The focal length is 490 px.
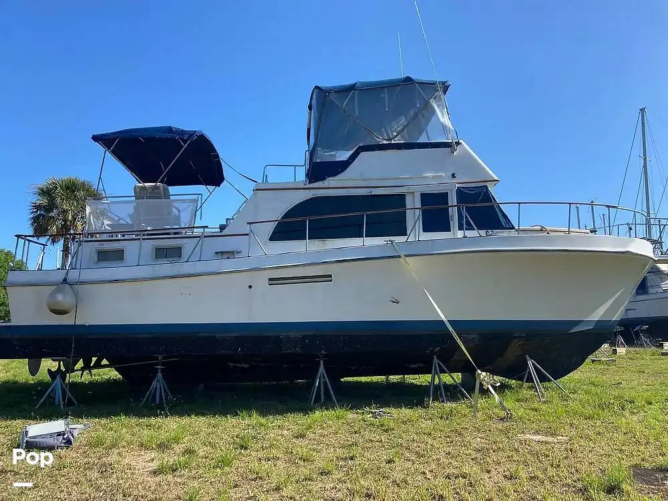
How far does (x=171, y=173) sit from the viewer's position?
9.80m

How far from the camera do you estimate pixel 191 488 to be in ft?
12.5

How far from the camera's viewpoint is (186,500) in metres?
3.63

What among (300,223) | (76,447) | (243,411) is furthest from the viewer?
(300,223)

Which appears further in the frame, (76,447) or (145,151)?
(145,151)

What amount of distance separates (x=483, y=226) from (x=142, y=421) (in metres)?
5.35

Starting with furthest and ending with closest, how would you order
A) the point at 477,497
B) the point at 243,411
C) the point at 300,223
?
the point at 300,223 → the point at 243,411 → the point at 477,497

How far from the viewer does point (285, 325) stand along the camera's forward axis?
6.92 meters

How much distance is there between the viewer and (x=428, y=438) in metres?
5.01

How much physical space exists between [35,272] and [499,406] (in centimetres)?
699

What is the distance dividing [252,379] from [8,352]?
3664 millimetres

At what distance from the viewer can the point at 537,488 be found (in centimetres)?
369

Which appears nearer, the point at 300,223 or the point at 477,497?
the point at 477,497

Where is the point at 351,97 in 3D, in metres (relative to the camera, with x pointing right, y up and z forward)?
(0.31, 2.64, 8.52)

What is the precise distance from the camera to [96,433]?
5492mm

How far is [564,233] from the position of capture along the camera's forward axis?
6.85m

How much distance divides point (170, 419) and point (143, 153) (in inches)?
197

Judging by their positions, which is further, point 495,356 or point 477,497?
point 495,356

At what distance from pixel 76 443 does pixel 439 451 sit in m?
3.70

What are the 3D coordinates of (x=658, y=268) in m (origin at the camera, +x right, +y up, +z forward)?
(13.85, -0.78, 21.02)

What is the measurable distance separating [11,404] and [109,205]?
11.3 ft

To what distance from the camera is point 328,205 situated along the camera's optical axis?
771 centimetres

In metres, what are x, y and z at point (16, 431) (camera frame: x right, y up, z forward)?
(-3.73, -2.12, 5.77)
